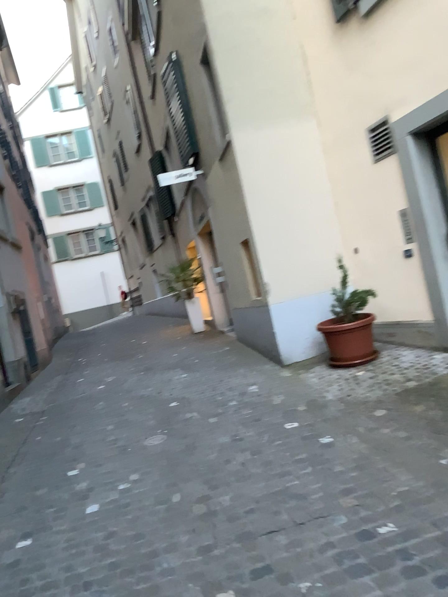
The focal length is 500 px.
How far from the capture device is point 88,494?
10.7ft

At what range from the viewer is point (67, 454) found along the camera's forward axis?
13.4 ft

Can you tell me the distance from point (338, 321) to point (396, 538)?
2909 mm

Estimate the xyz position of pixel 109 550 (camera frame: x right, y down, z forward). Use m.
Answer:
(-0.58, 1.32, 2.53)

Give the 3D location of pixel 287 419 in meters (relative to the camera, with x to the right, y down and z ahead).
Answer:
(0.50, 1.00, 3.89)

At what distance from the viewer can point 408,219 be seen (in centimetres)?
472

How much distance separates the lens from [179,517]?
272 cm

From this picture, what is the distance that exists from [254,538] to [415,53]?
4105mm

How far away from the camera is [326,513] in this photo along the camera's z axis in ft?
8.14

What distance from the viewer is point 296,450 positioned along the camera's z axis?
3295 millimetres

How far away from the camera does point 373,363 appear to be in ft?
15.6

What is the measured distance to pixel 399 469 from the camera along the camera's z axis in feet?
9.13

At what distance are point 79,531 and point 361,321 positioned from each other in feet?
10.5

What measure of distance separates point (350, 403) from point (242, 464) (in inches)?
45.8

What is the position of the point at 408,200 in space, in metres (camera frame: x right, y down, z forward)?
(1.72, -0.85, 4.59)

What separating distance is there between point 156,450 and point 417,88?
3.76 m

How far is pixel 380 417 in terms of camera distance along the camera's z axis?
3551 mm
